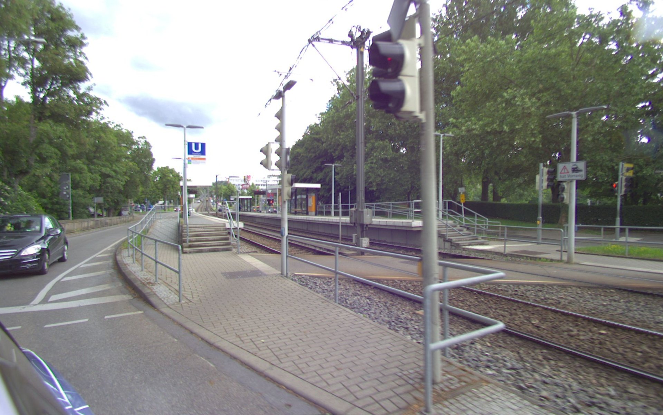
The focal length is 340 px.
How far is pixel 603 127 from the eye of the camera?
698 inches

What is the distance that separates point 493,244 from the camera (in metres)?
13.9

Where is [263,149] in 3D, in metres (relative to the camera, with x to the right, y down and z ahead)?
(-1.38, -1.21, 7.66)

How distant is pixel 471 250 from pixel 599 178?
2838 cm

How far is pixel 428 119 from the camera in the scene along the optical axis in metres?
2.86

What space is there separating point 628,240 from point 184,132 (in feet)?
51.7

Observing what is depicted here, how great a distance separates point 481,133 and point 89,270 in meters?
19.6

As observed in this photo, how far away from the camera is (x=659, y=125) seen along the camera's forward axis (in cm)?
1924

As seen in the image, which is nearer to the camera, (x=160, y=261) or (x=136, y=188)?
(x=160, y=261)

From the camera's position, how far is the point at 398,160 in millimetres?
40628

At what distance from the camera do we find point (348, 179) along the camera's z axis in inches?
1780

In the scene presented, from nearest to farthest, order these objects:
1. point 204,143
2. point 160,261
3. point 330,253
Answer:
1. point 160,261
2. point 330,253
3. point 204,143

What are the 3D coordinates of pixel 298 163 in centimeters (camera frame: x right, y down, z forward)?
(-498, -757, 6277)

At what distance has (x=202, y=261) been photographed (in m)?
9.88

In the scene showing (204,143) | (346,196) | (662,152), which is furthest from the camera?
(346,196)

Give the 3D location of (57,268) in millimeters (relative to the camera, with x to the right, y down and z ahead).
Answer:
(-7677, 1714, 9838)

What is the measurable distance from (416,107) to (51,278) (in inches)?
366

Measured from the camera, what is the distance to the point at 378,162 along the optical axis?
3927 cm

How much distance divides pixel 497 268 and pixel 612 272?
2.54m

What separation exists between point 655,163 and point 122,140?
6079 cm

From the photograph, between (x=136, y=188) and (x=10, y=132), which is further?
(x=136, y=188)

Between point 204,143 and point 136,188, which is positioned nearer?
point 204,143

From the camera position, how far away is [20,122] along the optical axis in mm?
23177
